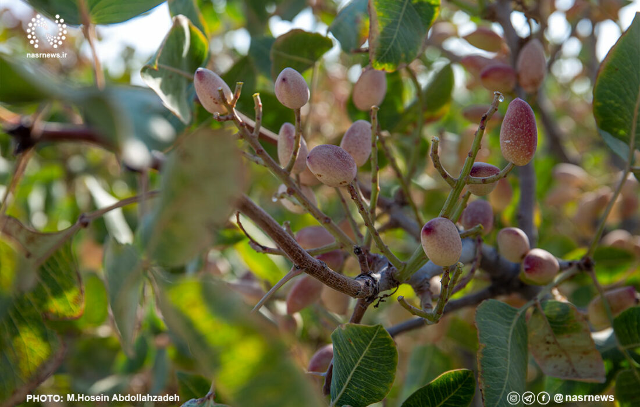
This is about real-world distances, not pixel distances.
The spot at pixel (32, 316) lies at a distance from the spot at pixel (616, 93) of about 9.2in.
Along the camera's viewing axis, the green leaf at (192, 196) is 7.0in out.
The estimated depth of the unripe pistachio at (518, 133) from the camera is 9.1in.
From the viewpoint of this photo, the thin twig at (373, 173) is 9.6in away.
